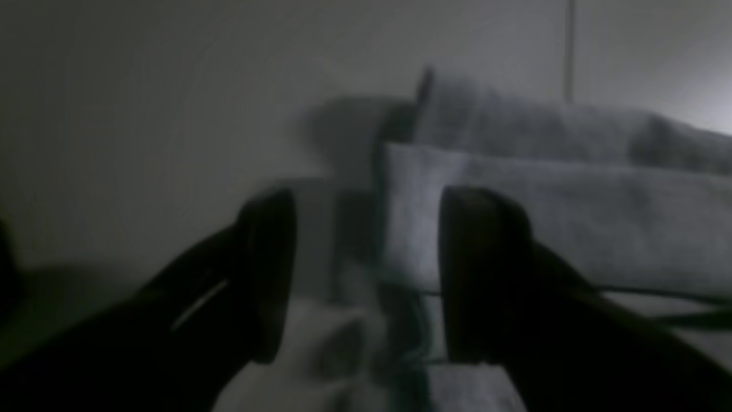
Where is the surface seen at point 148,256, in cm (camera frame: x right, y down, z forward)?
(-7.5, 1.8, 14.3)

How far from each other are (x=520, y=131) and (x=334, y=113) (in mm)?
71

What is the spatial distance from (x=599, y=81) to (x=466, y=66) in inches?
2.45

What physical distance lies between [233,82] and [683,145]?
18.1cm

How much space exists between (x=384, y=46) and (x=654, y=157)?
0.118 meters

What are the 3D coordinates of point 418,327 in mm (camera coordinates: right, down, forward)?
(20, 46, 150)

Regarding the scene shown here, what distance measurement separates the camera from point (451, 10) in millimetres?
179

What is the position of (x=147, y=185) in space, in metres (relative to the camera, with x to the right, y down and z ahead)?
(-0.077, -0.007, 0.148)

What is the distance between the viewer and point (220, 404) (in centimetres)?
13.7

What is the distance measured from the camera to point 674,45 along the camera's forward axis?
19.2 cm

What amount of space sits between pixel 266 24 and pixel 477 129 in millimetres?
92

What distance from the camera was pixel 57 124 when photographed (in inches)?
5.82

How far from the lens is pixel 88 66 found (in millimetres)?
154

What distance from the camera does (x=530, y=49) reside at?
180 millimetres

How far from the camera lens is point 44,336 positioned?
13.3cm

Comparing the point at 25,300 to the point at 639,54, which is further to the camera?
the point at 639,54

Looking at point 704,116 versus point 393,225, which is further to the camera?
point 704,116

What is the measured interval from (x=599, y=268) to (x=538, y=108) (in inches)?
2.49

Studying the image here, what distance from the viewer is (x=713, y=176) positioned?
163 mm

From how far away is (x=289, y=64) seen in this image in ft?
0.539
